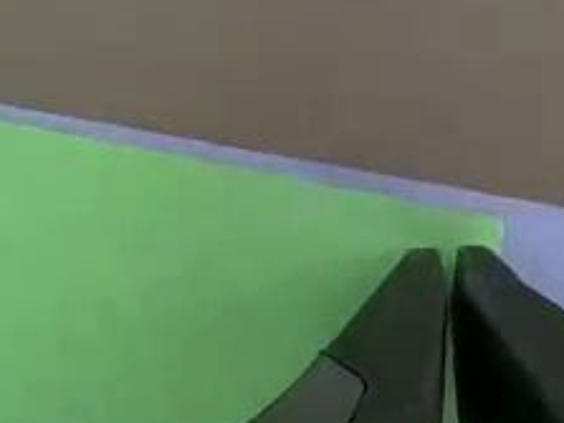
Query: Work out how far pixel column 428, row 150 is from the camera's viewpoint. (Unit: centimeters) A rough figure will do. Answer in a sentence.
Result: The estimated depth of pixel column 428, row 150 from the camera is 11 cm.
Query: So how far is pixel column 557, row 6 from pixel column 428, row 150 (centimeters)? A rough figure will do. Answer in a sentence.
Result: The real-world distance between pixel column 557, row 6 and pixel column 428, row 150 is approximately 3 cm.
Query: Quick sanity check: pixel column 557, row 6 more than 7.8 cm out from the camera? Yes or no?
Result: yes
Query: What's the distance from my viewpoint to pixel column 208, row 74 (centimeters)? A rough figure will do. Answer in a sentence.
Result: The distance from the camera to pixel column 208, row 74 is 11 cm.
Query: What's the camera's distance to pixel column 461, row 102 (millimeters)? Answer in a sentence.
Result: The camera sees pixel column 461, row 102 at a depth of 112 mm.
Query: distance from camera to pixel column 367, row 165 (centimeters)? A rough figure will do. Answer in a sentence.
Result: Pixel column 367, row 165 appears at a camera distance of 11 cm.
